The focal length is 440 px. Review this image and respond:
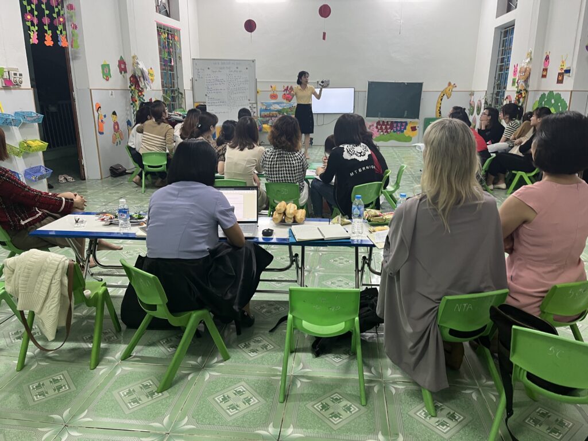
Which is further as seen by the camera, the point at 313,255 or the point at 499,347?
the point at 313,255

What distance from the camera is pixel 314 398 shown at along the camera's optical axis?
7.42 feet

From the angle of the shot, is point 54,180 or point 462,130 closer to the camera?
point 462,130

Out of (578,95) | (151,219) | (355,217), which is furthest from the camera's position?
(578,95)

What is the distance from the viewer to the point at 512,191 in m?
6.66

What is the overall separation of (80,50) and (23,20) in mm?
847

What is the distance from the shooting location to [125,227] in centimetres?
299

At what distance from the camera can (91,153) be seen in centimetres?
735

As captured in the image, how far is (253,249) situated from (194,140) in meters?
0.74

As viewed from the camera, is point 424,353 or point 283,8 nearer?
point 424,353

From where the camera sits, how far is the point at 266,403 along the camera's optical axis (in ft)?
7.32

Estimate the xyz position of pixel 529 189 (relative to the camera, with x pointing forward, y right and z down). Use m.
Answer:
(2.12, 1.13, -0.15)

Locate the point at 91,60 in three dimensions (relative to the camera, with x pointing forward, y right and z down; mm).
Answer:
(7016, -3223, -2546)

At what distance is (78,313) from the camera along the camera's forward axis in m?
3.12

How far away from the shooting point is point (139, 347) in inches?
107

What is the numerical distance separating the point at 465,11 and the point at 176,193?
10.8 meters

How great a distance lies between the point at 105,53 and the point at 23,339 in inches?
244

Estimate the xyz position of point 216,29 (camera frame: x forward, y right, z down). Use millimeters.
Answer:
(11172, -1973, -4841)

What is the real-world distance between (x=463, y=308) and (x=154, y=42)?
8.68 meters

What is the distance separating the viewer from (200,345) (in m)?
2.75

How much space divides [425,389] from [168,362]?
1.44 m

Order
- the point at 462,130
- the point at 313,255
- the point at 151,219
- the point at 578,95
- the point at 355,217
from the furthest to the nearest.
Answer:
1. the point at 578,95
2. the point at 313,255
3. the point at 355,217
4. the point at 151,219
5. the point at 462,130

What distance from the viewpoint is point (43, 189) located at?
6.02 meters
